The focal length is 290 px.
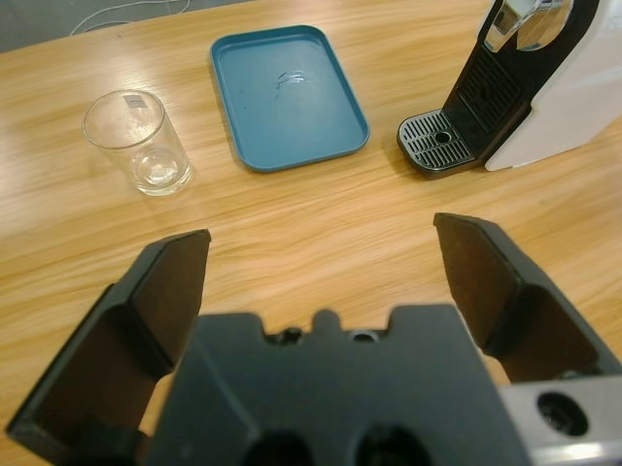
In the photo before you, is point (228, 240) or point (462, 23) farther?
point (462, 23)

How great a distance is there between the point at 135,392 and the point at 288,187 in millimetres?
288

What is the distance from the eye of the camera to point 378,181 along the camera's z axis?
35.3cm

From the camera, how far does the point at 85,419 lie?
61 millimetres

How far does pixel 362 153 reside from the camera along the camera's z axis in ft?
1.201

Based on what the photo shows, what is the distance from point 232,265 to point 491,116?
315 mm

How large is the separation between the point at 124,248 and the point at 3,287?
0.403 ft

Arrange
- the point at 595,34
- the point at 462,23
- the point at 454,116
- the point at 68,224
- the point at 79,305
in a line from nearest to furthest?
the point at 595,34 → the point at 79,305 → the point at 68,224 → the point at 454,116 → the point at 462,23

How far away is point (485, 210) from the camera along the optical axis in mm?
347

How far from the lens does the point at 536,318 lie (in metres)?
0.072

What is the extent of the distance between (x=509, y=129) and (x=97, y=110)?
16.01 inches

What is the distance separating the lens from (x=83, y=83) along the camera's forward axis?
376 mm

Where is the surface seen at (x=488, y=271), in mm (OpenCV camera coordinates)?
(49, 6, 83)

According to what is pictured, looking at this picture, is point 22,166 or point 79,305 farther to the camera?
point 22,166

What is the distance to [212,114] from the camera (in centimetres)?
37.3

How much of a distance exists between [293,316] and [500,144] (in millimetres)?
295

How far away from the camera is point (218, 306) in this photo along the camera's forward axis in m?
0.288

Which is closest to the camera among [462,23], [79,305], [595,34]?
[595,34]

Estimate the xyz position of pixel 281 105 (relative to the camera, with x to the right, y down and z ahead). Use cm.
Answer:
(-4.8, -19.4, 38.2)

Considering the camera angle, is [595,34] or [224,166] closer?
[595,34]

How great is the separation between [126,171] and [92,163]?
96 mm

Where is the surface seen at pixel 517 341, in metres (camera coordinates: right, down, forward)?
(0.054, 0.024, 0.078)

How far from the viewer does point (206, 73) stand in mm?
396
